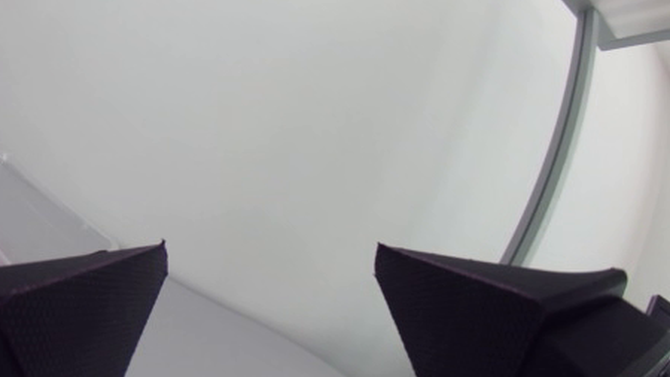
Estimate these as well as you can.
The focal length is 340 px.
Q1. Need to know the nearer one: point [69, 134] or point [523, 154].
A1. Point [69, 134] is closer to the camera.

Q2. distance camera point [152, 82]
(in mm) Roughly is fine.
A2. Point [152, 82] sits about 669 millimetres away.

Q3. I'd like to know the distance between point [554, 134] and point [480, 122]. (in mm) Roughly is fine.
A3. Straight line: 251 millimetres.

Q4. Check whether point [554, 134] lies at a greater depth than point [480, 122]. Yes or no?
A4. No

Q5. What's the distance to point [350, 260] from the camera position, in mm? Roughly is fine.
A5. 830 millimetres or so.

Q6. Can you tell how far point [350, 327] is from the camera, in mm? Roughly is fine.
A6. That's 857 millimetres.

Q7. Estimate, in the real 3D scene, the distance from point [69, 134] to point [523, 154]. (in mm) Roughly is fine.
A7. I get 1253 millimetres.

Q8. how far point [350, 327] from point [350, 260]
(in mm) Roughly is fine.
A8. Looks like 195 millimetres.

